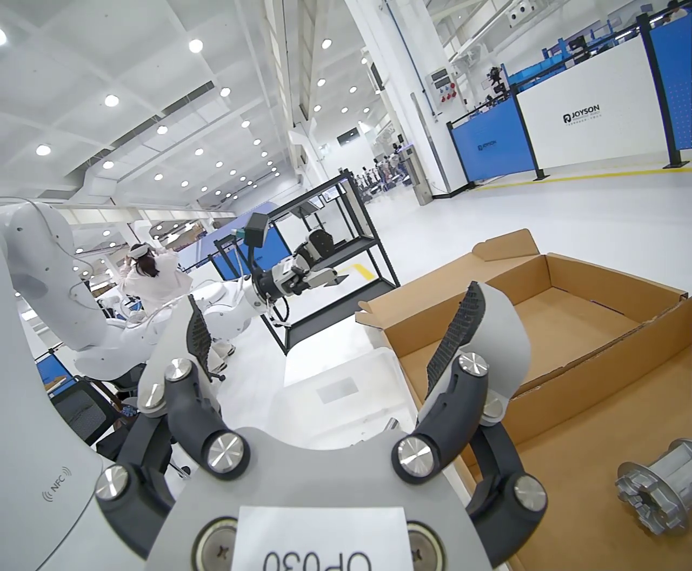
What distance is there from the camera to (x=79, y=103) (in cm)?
323.5

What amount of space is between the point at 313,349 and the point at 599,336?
55.3 centimetres

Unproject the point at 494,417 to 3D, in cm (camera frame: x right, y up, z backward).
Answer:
(5.0, -4.2, -7.8)

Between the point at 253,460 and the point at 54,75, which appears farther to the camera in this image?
the point at 54,75

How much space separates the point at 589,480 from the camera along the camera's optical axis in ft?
0.687

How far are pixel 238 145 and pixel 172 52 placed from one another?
2.482 meters

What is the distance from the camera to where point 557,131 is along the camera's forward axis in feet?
8.947

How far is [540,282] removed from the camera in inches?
17.70

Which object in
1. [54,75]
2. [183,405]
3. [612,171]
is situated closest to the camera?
[183,405]

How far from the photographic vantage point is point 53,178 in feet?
13.450

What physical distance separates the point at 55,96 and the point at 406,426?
500.0cm

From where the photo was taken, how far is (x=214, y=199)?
6076 mm

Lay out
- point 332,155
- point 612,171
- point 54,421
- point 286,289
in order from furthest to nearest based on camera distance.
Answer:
point 332,155 → point 612,171 → point 286,289 → point 54,421

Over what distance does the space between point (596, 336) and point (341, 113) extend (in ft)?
21.675

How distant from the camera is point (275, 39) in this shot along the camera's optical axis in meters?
3.521

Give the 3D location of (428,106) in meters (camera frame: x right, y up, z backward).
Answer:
(1.388, 2.493, -3.660)

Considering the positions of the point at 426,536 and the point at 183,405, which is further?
the point at 183,405

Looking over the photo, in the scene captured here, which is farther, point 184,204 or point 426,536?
point 184,204

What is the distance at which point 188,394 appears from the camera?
7.4cm

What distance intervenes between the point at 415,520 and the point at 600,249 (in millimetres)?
2192

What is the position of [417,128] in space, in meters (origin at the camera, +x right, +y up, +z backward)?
(1.284, 2.276, -3.883)

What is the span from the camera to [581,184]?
2.399 m

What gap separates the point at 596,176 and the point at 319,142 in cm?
508.1
